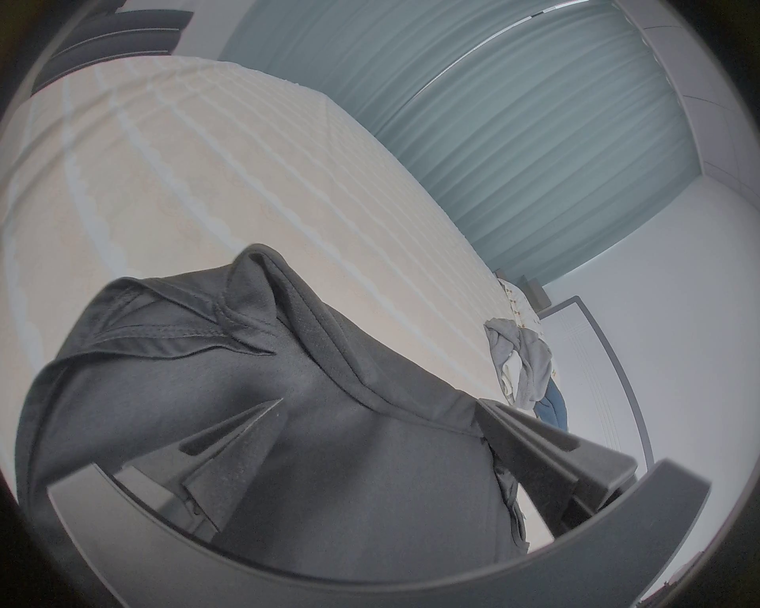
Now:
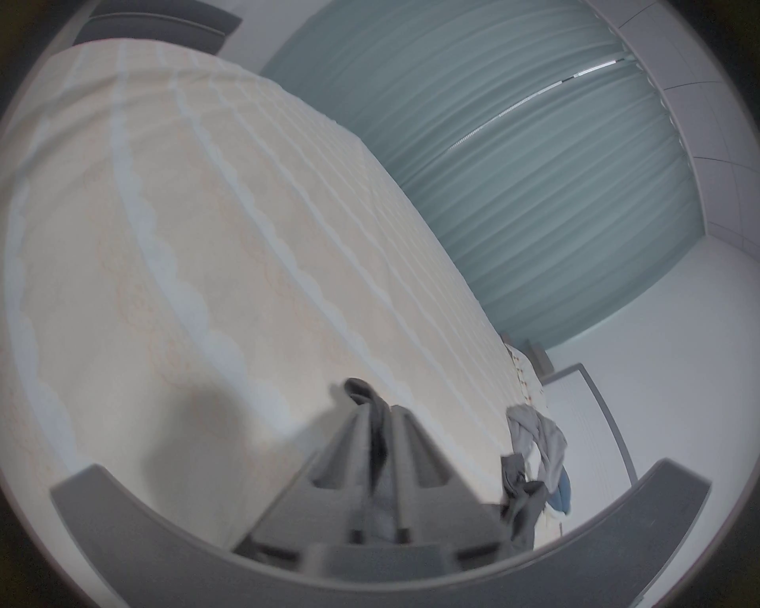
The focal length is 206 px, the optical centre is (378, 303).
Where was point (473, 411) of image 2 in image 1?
[427, 298]
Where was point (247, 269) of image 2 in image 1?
[213, 173]
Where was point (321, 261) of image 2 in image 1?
[266, 171]
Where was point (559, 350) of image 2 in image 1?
[556, 284]
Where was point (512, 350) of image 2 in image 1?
[505, 284]
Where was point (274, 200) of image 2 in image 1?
[232, 141]
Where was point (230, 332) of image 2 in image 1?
[201, 197]
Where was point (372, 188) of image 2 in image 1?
[330, 132]
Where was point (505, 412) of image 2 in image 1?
[483, 323]
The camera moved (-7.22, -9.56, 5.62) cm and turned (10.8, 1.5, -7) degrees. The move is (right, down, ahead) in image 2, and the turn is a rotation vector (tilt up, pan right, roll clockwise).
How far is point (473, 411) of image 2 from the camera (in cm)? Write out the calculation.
In image 1: (427, 298)
Lens distortion: too large to triangulate
Depth by eye ≈ 26.2 cm
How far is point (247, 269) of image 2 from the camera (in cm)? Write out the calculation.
In image 1: (213, 173)
Lens distortion: too large to triangulate
Depth by eye ≈ 10.5 cm
